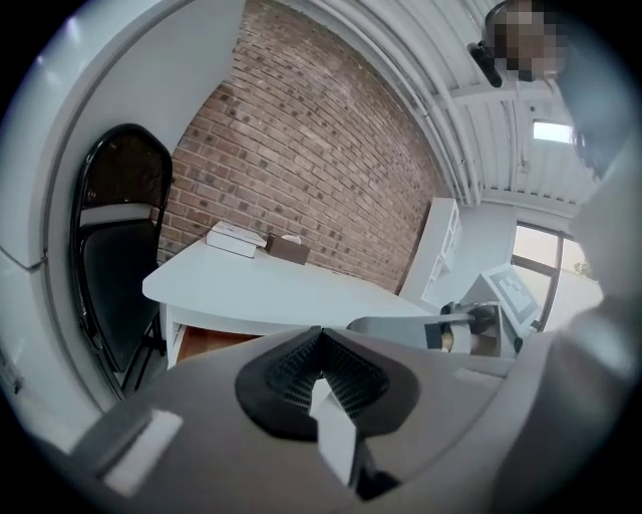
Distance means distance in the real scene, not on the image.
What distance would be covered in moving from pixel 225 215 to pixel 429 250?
1.892 metres

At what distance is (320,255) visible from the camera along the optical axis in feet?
3.306

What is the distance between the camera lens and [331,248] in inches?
41.04

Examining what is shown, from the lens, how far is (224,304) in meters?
0.222

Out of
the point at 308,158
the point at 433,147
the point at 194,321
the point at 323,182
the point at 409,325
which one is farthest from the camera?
the point at 433,147

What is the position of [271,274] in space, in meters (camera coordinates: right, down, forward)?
(-0.161, 0.060, 0.459)

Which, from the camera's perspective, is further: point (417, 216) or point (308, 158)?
point (417, 216)

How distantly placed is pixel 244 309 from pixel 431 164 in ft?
7.953

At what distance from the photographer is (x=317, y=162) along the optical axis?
0.824m

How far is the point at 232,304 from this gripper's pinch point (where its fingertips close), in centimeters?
20.8

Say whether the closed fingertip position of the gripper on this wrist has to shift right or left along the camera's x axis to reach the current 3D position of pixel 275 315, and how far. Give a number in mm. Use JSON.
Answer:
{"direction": "left", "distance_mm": 98}

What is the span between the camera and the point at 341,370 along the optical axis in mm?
82

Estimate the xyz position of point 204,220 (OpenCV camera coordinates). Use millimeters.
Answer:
(-565, -168, 607)

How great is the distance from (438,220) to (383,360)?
6.572ft

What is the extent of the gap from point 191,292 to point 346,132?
1.182m

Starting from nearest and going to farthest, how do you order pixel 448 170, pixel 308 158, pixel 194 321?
pixel 194 321, pixel 308 158, pixel 448 170

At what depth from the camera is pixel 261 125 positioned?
61.0 centimetres

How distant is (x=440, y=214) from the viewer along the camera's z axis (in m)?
1.486

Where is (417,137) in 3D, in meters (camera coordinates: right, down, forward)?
(1.079, -1.346, 1.288)

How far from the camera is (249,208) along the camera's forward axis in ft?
2.320

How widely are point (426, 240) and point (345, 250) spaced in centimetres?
114.0

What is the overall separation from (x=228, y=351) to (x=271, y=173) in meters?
0.837

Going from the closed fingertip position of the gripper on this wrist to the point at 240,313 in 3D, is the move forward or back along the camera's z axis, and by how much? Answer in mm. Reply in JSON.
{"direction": "forward", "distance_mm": 148}

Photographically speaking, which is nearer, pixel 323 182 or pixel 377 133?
pixel 323 182

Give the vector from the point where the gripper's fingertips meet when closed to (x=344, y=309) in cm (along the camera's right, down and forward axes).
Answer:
(5.8, 11.0, 32.9)

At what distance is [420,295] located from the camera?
4.789 ft

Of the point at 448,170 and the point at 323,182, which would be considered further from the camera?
the point at 448,170
